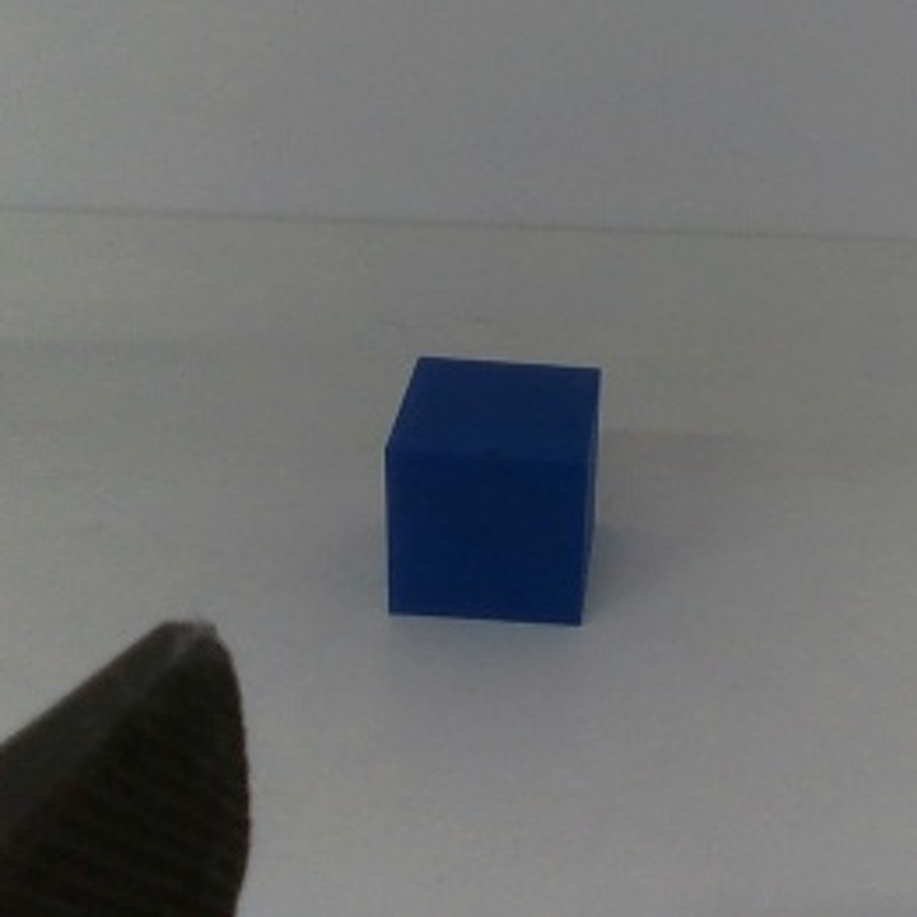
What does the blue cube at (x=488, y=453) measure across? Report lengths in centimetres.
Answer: 5.2
